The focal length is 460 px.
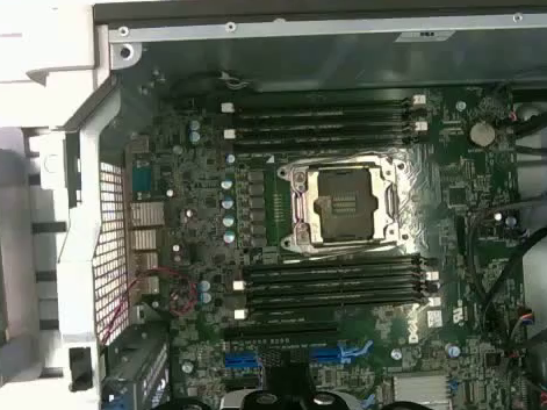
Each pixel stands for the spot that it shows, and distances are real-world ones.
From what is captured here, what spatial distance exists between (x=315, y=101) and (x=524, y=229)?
19.6 centimetres

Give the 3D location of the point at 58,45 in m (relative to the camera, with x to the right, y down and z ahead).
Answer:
(-0.099, -0.073, 0.206)

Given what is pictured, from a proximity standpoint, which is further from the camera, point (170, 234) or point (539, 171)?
point (539, 171)

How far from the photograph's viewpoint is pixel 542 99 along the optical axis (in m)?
0.378

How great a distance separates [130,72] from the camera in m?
0.234

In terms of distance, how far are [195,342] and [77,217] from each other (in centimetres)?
17.4

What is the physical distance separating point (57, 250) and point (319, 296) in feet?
0.711

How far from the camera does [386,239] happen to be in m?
0.361

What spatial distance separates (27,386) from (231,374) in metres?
0.169

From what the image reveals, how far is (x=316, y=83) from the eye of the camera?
349mm

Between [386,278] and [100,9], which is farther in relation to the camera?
[386,278]

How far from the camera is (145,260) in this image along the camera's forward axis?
338 millimetres

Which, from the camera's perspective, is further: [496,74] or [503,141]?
[503,141]

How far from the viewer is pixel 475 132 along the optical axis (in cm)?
36.4

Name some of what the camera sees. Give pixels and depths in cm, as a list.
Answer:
- processor socket (342, 203): 36.0 cm
- motherboard (450, 249): 36.7 cm

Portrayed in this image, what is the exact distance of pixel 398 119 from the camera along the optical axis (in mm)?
363

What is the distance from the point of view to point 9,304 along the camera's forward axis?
35.6cm

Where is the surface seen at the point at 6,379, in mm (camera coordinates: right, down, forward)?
(-199, 130, 334)
